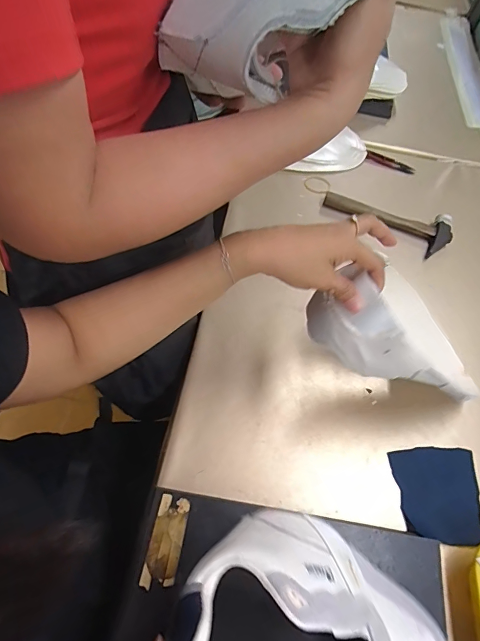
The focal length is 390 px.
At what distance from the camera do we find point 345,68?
0.857 ft

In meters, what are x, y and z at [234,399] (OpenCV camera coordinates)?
(-0.007, 0.099, 0.490)

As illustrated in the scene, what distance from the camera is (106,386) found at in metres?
0.487

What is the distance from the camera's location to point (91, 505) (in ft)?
1.372

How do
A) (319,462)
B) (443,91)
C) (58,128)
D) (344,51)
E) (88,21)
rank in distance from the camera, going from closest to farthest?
(58,128), (88,21), (344,51), (319,462), (443,91)

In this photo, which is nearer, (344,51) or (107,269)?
(344,51)

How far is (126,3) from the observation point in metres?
0.242

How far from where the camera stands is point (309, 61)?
28.2 cm

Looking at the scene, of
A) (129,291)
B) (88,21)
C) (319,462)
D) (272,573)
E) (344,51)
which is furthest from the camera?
(319,462)

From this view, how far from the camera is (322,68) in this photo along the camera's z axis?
27.2cm

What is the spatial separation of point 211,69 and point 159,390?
379 millimetres

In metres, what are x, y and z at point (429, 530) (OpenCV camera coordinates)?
(0.209, 0.232, 0.431)

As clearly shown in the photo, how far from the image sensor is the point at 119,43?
25.5 centimetres

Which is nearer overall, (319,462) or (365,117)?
(319,462)

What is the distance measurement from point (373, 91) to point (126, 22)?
648 mm

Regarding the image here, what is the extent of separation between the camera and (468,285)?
62.5cm

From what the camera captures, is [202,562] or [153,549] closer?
[202,562]

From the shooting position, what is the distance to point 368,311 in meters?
0.366

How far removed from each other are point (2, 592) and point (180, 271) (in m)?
0.234

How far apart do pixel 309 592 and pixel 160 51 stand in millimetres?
416

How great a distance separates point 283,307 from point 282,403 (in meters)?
0.135

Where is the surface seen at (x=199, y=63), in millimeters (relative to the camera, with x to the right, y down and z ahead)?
(-29, -185, 280)

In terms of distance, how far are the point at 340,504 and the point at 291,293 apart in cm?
28.0
